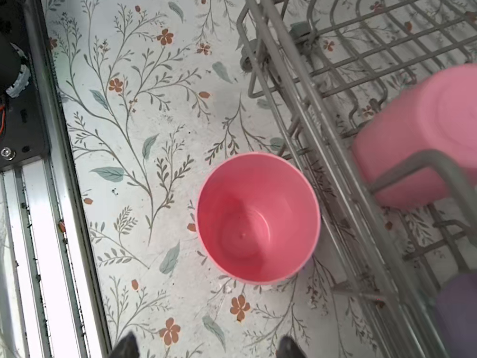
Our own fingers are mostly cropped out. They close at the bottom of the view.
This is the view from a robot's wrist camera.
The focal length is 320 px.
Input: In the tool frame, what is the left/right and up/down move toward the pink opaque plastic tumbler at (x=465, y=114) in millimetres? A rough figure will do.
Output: 147 millimeters right / 34 millimeters up
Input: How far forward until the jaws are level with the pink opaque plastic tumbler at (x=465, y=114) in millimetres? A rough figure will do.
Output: 109 millimeters
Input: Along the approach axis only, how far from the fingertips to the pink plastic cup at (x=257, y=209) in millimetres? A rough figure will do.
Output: 191 millimeters
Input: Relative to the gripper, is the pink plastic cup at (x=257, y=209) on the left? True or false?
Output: false
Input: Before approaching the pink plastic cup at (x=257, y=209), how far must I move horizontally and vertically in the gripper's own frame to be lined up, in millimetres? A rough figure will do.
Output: 50 millimeters right / 77 millimeters down
